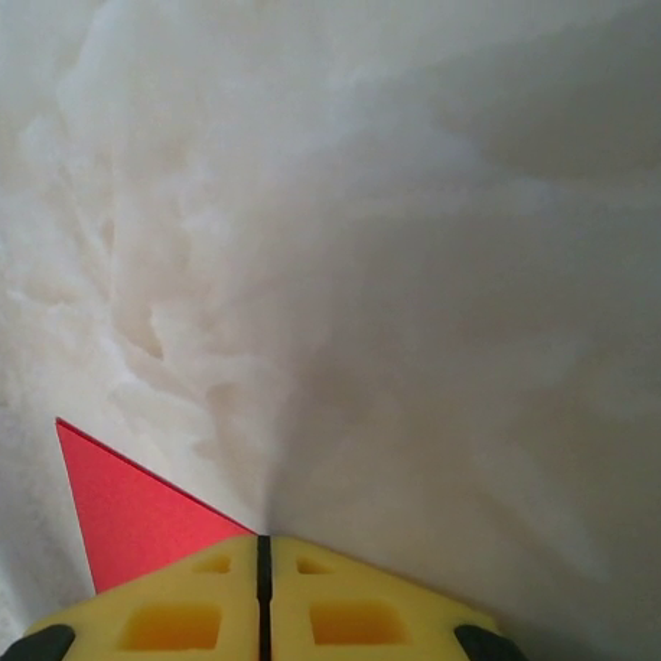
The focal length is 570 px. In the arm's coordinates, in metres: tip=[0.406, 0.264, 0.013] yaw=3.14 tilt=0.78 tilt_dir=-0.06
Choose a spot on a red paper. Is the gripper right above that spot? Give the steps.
Red paper: at (140, 523)
Spot straight below the gripper: (275, 558)
Gap right in the picture ≈ -0.040 m
Gap up in the picture ≈ -0.016 m, ignoring height (the point only appears above the landing spot because of the viewpoint)
Picture right, in the arm's axes = (cos(yaw), sin(yaw)) = (cos(3.14), sin(3.14)) = (-1.000, 0.002)
Picture up, in the arm's axes = (-sin(yaw), cos(yaw)) = (-0.002, -1.000)
Move = gap right × picture right + gap up × picture up = -0.040 × (-1.000, 0.002) + (-0.016) × (-0.002, -1.000) = (0.040, 0.016) m
New position = tip + move = (0.406, 0.264) + (0.040, 0.016) = (0.446, 0.280) m
Distance to move = √(0.040² + 0.016²) = 0.043 m
Lined up (within 0.02 m)? 0.043 ≥ 0.02, so no
